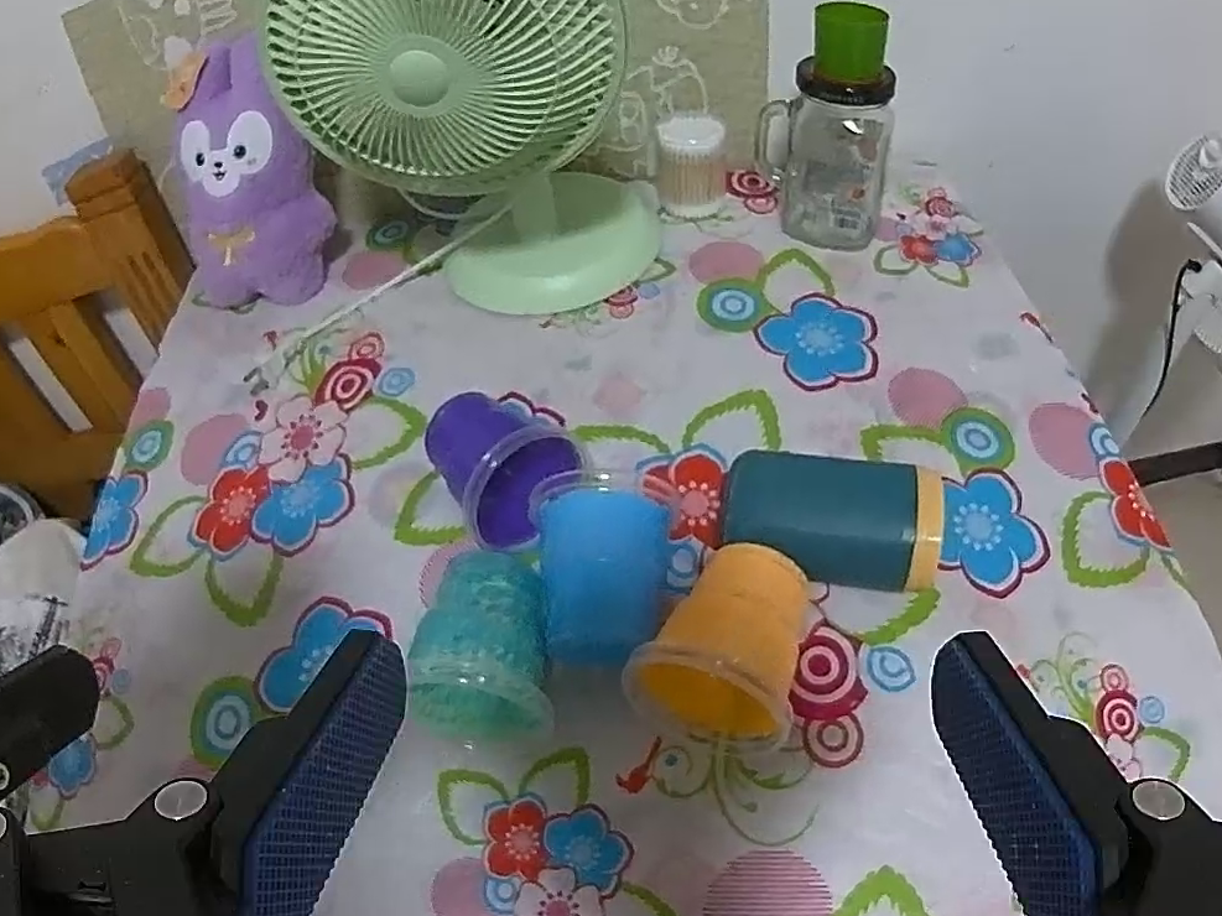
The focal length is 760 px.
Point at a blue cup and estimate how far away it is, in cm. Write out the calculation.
Pixel: (607, 553)
Edge pixels: (603, 473), (603, 666)
Apparent size = 666 - 473 = 193 px
Physical size ~ 9.0 cm
Depth = focal length * physical size / apparent size = 760 * 9.0 / 193 = 35.4 cm
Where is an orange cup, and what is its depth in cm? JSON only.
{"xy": [717, 671], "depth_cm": 29.1}
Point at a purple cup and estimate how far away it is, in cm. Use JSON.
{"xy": [489, 453], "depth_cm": 36.9}
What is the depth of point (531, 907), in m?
0.293
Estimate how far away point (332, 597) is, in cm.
40.2
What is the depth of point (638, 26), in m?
0.556
